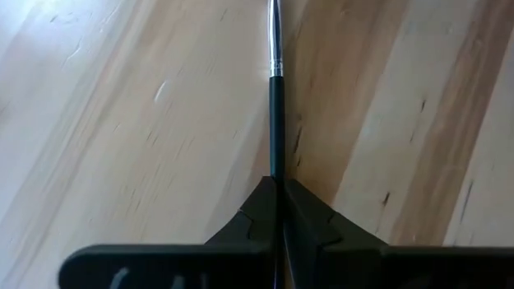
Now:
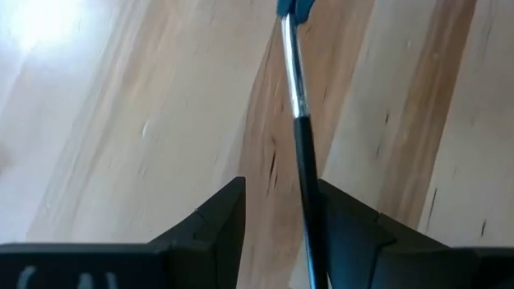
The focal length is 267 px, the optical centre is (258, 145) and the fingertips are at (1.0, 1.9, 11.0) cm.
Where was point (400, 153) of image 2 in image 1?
[435, 142]
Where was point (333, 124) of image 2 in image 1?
[365, 105]
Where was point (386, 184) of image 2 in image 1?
[419, 171]
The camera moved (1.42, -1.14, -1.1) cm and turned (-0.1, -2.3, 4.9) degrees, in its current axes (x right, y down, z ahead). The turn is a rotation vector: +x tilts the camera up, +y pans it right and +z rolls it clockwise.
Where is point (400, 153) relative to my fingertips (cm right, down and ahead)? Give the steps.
Same point in image 1: (435, 142)
Lens distortion: small
Without the rotation = (435, 142) rotated by (0.1, 2.3, -4.9) degrees = (450, 125)
Parallax in x = 450 - 400 = 50 px
Pixels from centre = 450 - 258 = 192 px
Depth = (focal length × move right - pixels from centre × move ahead) / parallax = (267 × 1.42 - 192 × (-1.1)) / 50 = (379.14 - (-211.2)) / 50 = 590.34 / 50 = 11.8 cm
Right of the camera = (x - centre x) × depth / focal length = (400 - 258) × 11.8 / 267 = 6.3 cm
Down from the camera = (y - centre y) × depth / focal length = (153 - 145) × 11.8 / 267 = 0.4 cm
Offset = (right, down, depth) - fingertips = (6.3, 0.4, 11.8) - (1.0, 1.9, 11.0) = (5.3, -1.5, 0.8) cm
Between the fingers? no
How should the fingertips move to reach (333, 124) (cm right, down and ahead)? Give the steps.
Same point in image 1: (365, 105)
Lens distortion: small
Without the rotation = (365, 105) rotated by (0.1, 2.3, -4.9) degrees = (374, 94)
Parallax in x = 374 - 333 = 41 px
Pixels from centre = 374 - 258 = 116 px
Depth = (focal length × move right - pixels from centre × move ahead) / parallax = (267 × 1.42 - 116 × (-1.1)) / 41 = (379.14 - (-127.6)) / 41 = 506.74 / 41 = 12.4 cm
Right of the camera = (x - centre x) × depth / focal length = (333 - 258) × 12.4 / 267 = 3.5 cm
Down from the camera = (y - centre y) × depth / focal length = (124 - 145) × 12.4 / 267 = -1.0 cm
Offset = (right, down, depth) - fingertips = (3.5, -1.0, 12.4) - (1.0, 1.9, 11.0) = (2.5, -2.9, 1.4) cm
Between the fingers? no
